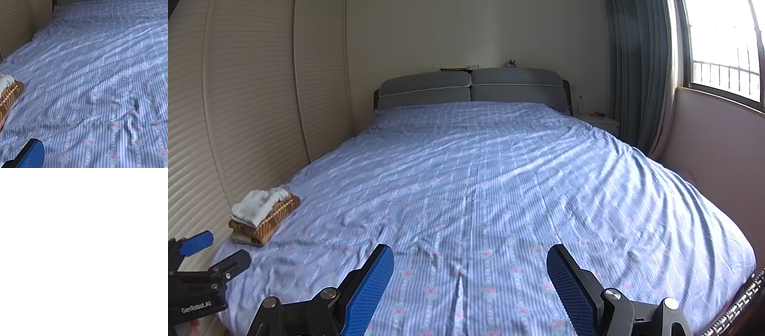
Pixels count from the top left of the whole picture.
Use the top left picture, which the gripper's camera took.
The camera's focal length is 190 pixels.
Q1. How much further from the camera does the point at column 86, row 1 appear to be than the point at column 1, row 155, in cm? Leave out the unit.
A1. 148.4

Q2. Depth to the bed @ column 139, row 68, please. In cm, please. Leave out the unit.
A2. 61.6

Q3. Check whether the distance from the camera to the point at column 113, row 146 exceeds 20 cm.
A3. yes

